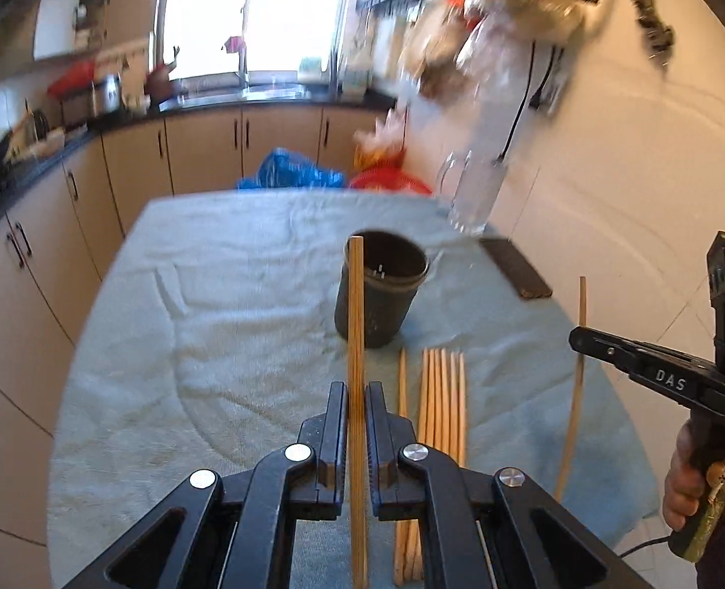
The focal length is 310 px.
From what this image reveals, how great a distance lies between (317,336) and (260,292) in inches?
3.80

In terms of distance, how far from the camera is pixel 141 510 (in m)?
0.154

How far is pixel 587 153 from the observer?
459 mm

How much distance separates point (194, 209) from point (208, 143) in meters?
0.966

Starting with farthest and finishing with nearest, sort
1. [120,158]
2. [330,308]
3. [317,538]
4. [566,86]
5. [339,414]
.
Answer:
[120,158], [566,86], [330,308], [317,538], [339,414]

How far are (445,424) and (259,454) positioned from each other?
0.562 ft

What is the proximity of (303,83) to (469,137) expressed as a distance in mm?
1278

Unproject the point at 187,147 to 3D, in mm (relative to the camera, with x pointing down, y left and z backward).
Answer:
(-691, 800, -1150)

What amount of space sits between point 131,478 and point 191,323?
18.3cm

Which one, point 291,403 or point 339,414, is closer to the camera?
point 339,414

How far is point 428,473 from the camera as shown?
0.066m

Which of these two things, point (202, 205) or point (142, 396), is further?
point (202, 205)

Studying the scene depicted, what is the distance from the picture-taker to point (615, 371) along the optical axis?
0.441m

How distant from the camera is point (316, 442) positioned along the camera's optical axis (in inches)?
3.27

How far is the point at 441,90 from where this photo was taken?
0.907m

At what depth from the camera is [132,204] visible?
1.221 metres

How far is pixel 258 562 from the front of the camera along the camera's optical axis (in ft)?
0.127

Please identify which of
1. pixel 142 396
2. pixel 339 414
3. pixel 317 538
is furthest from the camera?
pixel 142 396

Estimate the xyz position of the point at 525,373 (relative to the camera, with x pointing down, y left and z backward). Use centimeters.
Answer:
(9.5, -20.2, -33.6)

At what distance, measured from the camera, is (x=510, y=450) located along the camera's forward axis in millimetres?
257

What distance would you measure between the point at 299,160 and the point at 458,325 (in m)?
0.763

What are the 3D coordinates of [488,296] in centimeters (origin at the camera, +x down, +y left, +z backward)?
(0.2, -18.7, -43.5)

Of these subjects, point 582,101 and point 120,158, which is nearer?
point 582,101
